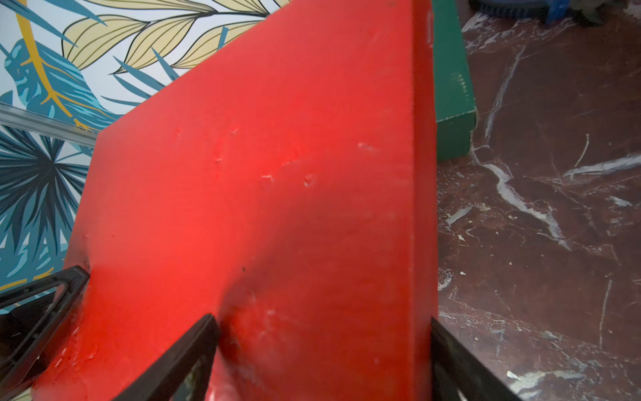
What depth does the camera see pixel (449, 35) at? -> Approximately 221 mm.
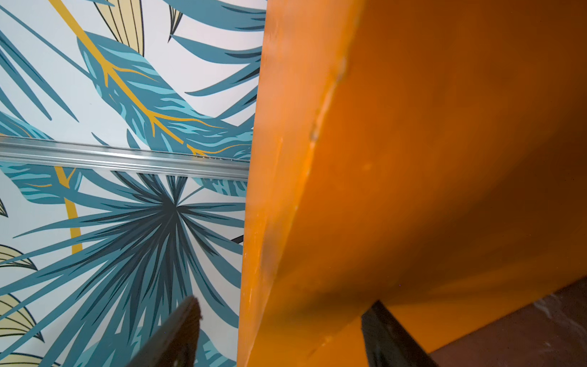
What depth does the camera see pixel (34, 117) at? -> Approximately 384 mm.
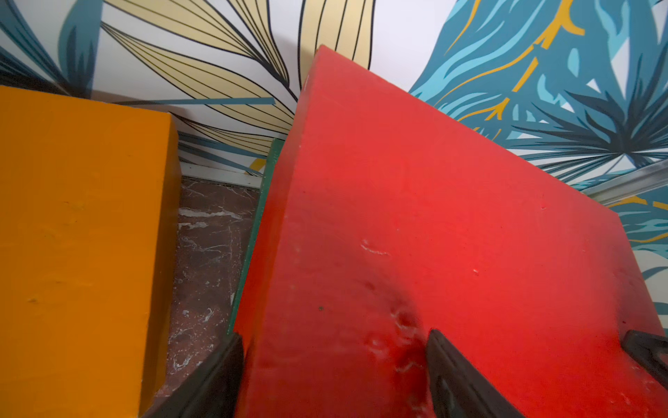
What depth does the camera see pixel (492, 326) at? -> Approximately 118 mm.
